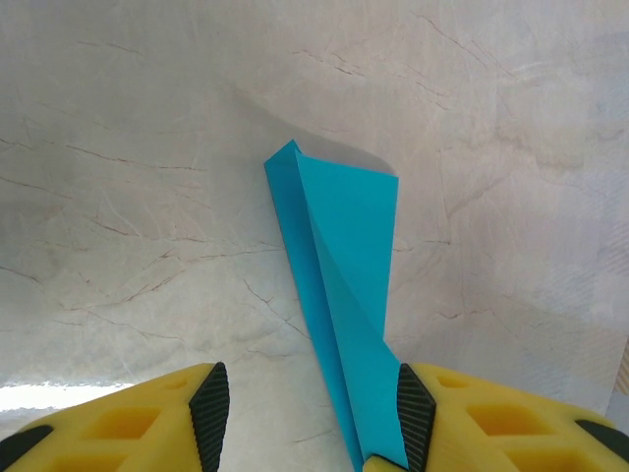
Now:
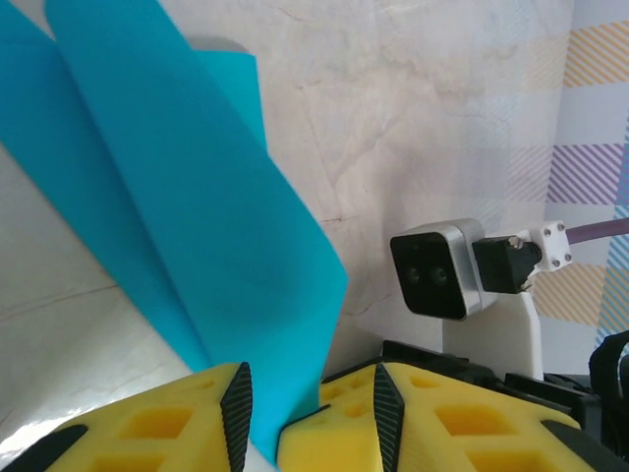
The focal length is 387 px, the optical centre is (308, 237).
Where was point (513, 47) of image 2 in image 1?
[618, 131]
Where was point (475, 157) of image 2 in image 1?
[566, 220]
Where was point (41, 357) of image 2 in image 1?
[289, 274]
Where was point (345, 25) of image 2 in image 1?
[474, 112]
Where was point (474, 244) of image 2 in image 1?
moved
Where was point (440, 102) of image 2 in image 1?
[539, 171]
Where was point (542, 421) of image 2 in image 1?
on the gripper
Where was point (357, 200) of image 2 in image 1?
[462, 232]
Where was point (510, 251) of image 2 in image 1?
moved
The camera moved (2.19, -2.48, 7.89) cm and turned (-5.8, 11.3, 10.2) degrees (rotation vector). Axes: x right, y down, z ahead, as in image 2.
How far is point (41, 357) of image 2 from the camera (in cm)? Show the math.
In image 1: (289, 274)
Lens distortion: small
Corrected for the turn = (289, 274) rotated by (5.8, -11.3, -10.2) degrees = (215, 245)
Disparity in x = 215 - 41 = 174 px
Pixels from centre = 215 - 308 = -93 px
Depth = (focal length * move right - pixels from centre * move ahead) / disparity = (387 * 2.19 - (-93) * 7.89) / 174 = (847.53 - (-733.77)) / 174 = 1581.3 / 174 = 9.1 cm
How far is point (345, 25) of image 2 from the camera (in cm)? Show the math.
In image 1: (474, 112)
Lens distortion: small
Corrected for the turn = (474, 112) rotated by (5.8, -11.3, -10.2) degrees = (368, 55)
Disparity in y = 55 - 25 = 30 px
Pixels from centre = 55 - 237 = -182 px
Depth = (focal length * move down - pixels from centre * move ahead) / disparity = (387 * (-2.48) - (-182) * 7.89) / 30 = (-959.76 - (-1435.98)) / 30 = 476.22 / 30 = 15.9 cm
